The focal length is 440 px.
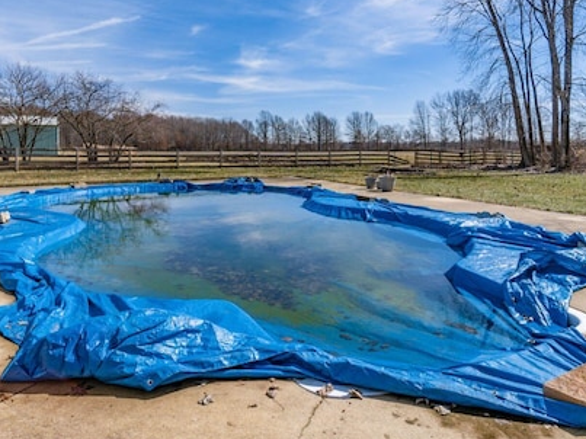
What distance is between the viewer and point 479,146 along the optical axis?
46.4 meters

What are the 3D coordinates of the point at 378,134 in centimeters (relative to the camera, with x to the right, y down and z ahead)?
(995, -986, 4940)

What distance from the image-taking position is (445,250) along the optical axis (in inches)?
224

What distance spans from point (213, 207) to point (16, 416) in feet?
26.6

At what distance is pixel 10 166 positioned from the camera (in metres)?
17.6

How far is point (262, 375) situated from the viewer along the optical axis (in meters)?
2.33

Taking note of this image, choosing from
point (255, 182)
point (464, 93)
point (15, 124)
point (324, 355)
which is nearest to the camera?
point (324, 355)

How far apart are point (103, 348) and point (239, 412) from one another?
2.61ft

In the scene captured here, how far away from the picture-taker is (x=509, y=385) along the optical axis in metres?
2.07

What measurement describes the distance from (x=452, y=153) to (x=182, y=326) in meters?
27.9

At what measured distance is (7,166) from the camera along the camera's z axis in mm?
17669

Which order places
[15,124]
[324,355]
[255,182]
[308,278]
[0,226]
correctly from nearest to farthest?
[324,355], [308,278], [0,226], [255,182], [15,124]

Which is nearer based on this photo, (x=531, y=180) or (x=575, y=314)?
(x=575, y=314)

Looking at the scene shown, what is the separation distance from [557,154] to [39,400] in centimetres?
2057

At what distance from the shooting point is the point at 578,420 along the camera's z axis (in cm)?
186

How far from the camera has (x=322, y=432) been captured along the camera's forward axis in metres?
1.89

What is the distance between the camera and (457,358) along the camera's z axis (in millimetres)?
2699

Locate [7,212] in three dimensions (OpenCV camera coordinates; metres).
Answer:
(-4.32, -0.13, 6.93)

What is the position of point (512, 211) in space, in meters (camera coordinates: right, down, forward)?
(4.02, -0.16, 7.83)

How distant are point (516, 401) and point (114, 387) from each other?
1891mm

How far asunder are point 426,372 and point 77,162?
1846 centimetres

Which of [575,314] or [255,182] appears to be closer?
[575,314]
